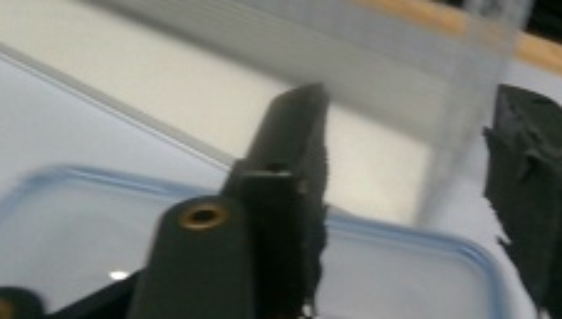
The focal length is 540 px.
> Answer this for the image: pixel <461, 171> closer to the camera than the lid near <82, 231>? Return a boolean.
false
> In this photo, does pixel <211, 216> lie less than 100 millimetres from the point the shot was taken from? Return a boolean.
true
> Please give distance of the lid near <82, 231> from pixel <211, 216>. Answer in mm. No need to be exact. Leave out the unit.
149
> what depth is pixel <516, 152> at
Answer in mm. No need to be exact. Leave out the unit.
87
